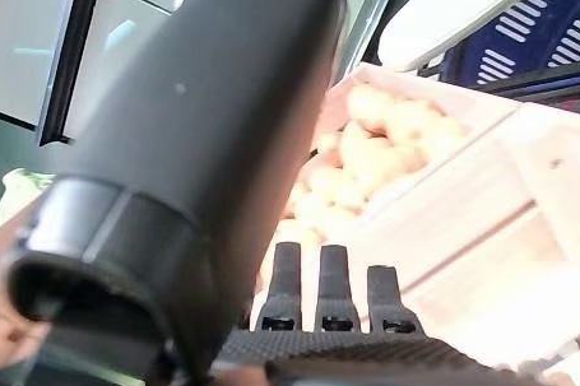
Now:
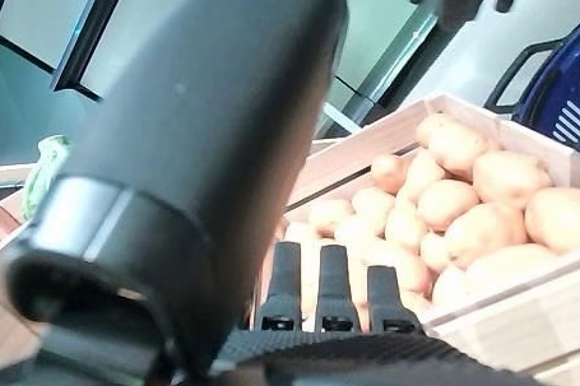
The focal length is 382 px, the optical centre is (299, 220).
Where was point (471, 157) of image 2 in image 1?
[381, 114]
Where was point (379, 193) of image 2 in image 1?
[329, 169]
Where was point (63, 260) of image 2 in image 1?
on the gripper
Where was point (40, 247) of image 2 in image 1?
on the gripper
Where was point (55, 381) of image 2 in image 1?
on the gripper
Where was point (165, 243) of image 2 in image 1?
on the gripper
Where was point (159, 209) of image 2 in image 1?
on the gripper
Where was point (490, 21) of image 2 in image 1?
out of view
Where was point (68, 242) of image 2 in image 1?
on the gripper
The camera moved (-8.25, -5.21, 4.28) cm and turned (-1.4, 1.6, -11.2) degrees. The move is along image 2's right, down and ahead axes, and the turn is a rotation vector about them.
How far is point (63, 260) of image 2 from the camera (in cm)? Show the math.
Match in image 1: it moves with the camera, so can't triangulate
Estimated depth ≈ 4.8 cm
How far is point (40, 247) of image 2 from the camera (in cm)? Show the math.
Match in image 1: it moves with the camera, so can't triangulate
Estimated depth ≈ 4.9 cm
